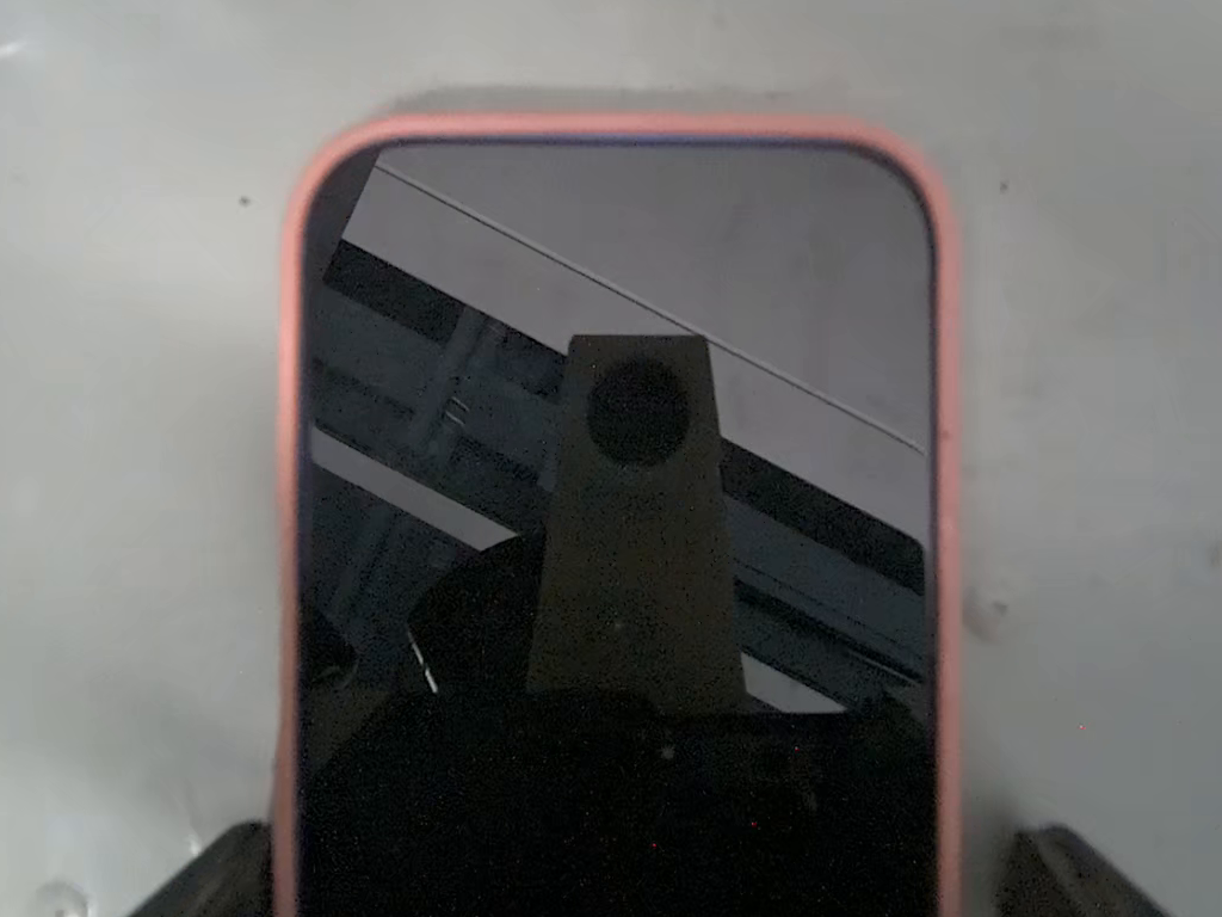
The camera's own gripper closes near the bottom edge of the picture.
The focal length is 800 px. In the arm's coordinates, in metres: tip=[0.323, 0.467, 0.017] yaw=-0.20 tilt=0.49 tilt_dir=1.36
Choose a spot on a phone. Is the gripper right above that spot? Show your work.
Phone: at (616, 573)
Spot straight below the gripper: (673, 872)
Error right in the image ≈ -0.007 m
Error up in the image ≈ 0.034 m
Image right, in the arm's axes = (cos(yaw), sin(yaw)) = (cos(-0.20), sin(-0.20)) = (0.980, -0.199)
Image up, in the arm's axes = (-sin(yaw), cos(yaw)) = (0.199, 0.980)
Move = error right · image right + error up · image up = -0.007 · (0.980, -0.199) + 0.034 · (0.199, 0.980) = (0.000, 0.035) m
New position = tip + move = (0.323, 0.467) + (0.000, 0.035) = (0.323, 0.502) m
Length of the move = √(0.000² + 0.035²) = 0.035 m
Lined up (within 0.02 m)? 0.035 ≥ 0.02, so no
